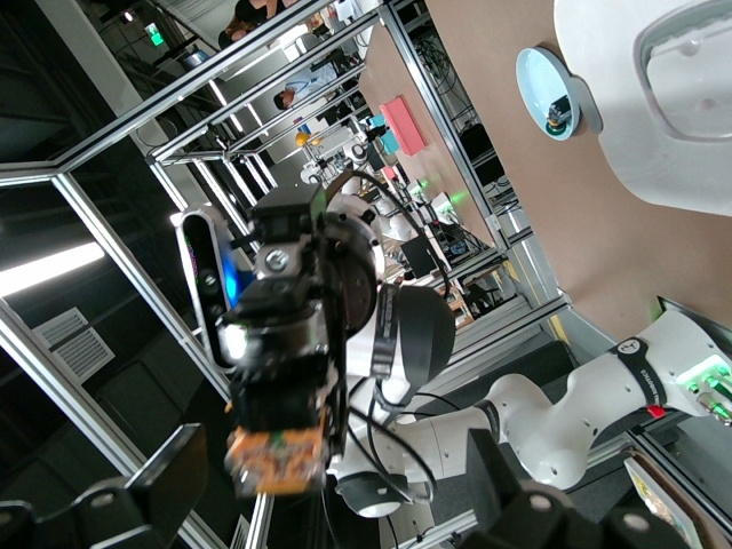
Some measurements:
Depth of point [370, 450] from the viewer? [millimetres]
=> 603 millimetres.
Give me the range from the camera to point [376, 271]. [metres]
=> 0.359 metres.
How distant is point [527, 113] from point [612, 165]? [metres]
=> 0.590 metres.
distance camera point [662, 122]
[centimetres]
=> 36.2 centimetres.
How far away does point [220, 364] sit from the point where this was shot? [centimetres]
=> 24.0 centimetres.
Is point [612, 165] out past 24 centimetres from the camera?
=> Yep.
